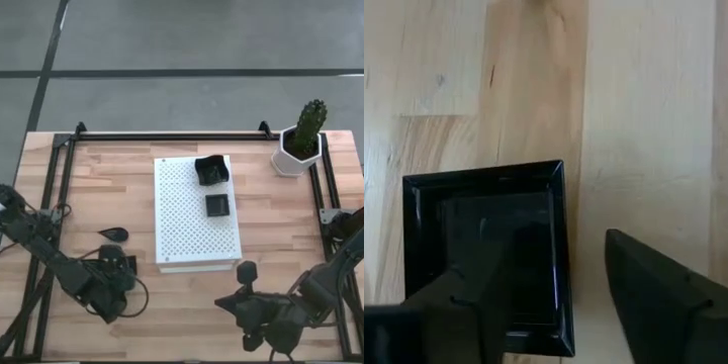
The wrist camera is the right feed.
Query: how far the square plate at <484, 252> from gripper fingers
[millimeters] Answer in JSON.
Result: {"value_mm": 33}
